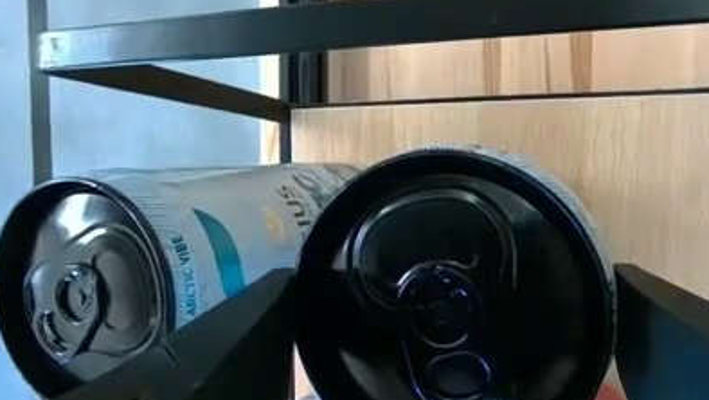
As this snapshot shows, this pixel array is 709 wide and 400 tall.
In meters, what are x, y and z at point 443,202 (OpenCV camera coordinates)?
(0.015, 0.000, 0.094)

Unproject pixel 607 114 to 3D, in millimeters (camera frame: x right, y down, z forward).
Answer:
(100, -34, 222)

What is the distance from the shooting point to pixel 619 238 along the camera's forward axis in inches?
8.83

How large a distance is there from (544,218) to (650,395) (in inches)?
1.22

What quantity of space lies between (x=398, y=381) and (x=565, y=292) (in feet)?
0.102

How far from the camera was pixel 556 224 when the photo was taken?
90mm

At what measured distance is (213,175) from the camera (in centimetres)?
15.5

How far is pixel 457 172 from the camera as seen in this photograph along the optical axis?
9.5 centimetres

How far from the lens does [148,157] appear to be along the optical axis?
1.512m

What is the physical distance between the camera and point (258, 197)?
158 millimetres

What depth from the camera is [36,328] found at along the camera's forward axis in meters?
0.137

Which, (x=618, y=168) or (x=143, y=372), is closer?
(x=143, y=372)

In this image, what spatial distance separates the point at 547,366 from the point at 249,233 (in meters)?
0.081

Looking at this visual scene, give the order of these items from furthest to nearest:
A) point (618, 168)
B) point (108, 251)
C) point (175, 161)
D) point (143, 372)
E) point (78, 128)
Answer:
1. point (78, 128)
2. point (175, 161)
3. point (618, 168)
4. point (108, 251)
5. point (143, 372)

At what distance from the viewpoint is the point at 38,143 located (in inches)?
66.34

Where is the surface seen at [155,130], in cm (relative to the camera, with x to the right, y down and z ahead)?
(-49.5, -17.4, 149.9)

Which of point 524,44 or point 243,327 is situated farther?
point 524,44

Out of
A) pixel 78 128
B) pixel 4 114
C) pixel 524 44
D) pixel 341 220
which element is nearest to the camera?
pixel 341 220

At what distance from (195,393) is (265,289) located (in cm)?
3.2

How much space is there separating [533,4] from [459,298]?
5.6 cm

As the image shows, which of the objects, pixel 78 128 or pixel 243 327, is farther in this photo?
pixel 78 128

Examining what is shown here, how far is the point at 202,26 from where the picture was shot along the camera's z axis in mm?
137
